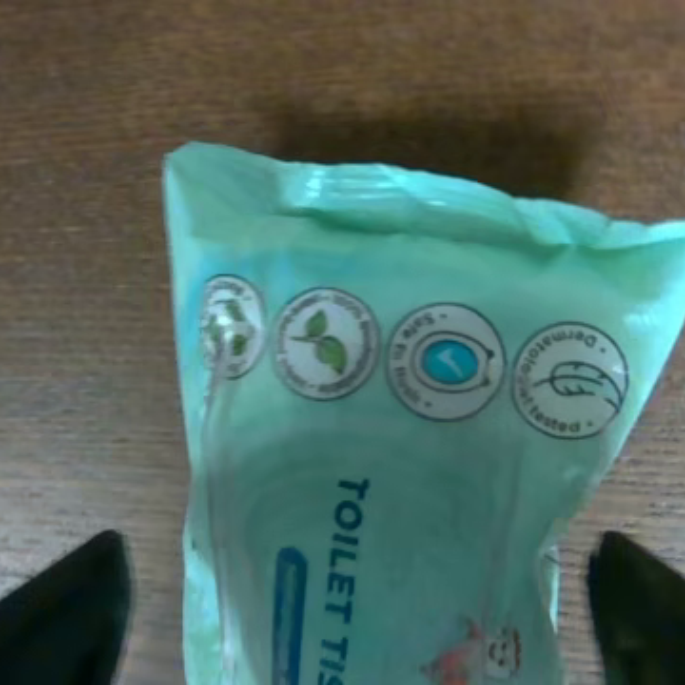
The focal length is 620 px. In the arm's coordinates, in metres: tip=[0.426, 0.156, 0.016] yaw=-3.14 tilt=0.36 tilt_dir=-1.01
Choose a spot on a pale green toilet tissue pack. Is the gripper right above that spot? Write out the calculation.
Pale green toilet tissue pack: pixel (429, 322)
Going straight down, the gripper lands at: (349, 567)
Gap right in the picture ~ 0.013 m
Gap up in the picture ~ 0.039 m
Picture right, in the arm's axes = (cos(yaw), sin(yaw)) = (cos(-3.14), sin(-3.14)) = (-1.000, -0.002)
Picture up, in the arm's axes = (-sin(yaw), cos(yaw)) = (0.002, -1.000)
Move = gap right * picture right + gap up * picture up = 0.013 * (-1.000, -0.002) + 0.039 * (0.002, -1.000) = (-0.013, -0.039) m
Target = tip + move = (0.426, 0.156) + (-0.013, -0.039) = (0.413, 0.117) m
Distance to move = sqrt((-0.013)**2 + (-0.039)**2) = 0.041 m
Lined up (within 0.02 m)? 0.041 >= 0.02, so no
